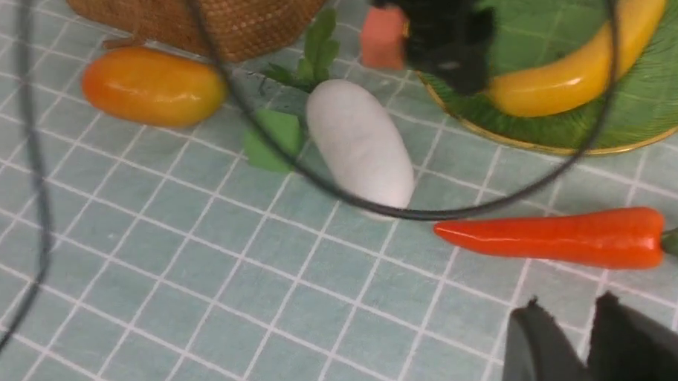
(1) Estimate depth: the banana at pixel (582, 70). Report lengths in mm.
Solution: 488mm from the camera.
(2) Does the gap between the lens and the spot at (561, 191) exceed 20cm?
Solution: yes
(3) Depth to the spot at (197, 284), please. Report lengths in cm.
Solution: 49.4cm or so.
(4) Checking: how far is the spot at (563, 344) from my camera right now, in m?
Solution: The spot at (563, 344) sits about 0.098m away.
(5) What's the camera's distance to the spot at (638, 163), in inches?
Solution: Estimated at 19.9in.
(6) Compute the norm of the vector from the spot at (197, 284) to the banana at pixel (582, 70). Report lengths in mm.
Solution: Around 316mm.
